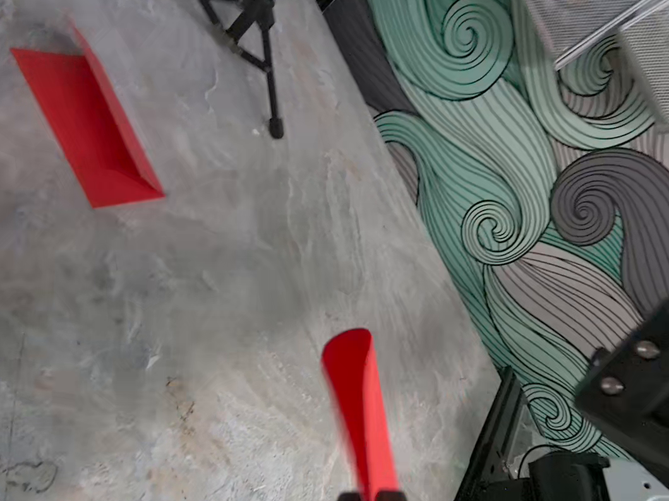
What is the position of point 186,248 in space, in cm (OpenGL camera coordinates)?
(-11.8, 0.1, -35.8)

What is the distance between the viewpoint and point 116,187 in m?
0.34

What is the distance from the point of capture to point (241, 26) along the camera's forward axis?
1.573ft

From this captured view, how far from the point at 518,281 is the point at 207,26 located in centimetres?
59.8

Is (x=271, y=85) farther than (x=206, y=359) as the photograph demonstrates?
Yes

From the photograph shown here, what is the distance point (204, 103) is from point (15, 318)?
10.29 inches

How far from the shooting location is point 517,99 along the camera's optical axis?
2.222ft

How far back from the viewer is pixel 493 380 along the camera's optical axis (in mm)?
685

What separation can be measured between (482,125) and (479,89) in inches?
2.15

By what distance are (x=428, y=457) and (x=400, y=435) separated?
54 millimetres

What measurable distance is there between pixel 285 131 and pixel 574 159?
17.95 inches

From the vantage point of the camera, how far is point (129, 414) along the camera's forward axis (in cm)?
27.5

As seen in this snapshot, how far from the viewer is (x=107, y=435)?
0.860 feet

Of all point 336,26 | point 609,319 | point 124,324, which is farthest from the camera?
point 336,26

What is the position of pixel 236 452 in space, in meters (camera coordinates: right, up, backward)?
(-0.070, -0.140, -0.313)

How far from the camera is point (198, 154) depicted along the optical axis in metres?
0.41

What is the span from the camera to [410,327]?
559mm

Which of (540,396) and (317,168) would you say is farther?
(540,396)

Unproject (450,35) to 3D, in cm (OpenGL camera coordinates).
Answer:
(19.8, 33.6, -71.5)

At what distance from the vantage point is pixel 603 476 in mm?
412

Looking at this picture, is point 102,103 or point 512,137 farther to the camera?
point 512,137

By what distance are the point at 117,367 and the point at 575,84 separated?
0.69 meters

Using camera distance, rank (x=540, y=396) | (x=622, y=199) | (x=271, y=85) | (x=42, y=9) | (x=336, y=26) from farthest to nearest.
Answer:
(x=336, y=26), (x=540, y=396), (x=622, y=199), (x=271, y=85), (x=42, y=9)
